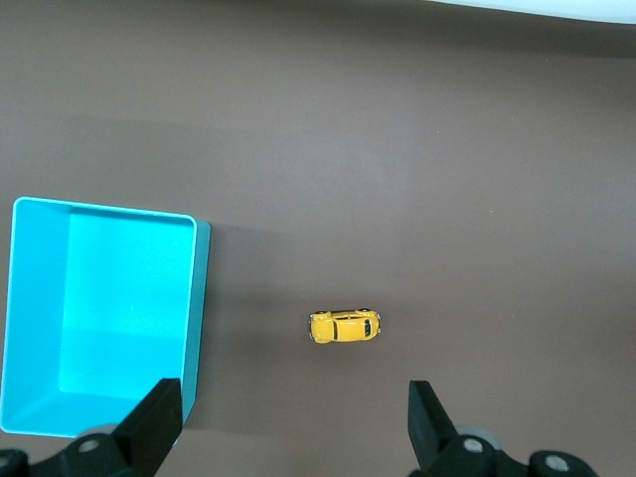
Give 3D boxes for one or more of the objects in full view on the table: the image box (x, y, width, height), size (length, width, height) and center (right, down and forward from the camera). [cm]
- yellow toy car: [309, 308, 72, 36], [10.8, 4.5, 3.6], [4.0, 13.3, 59.9] cm

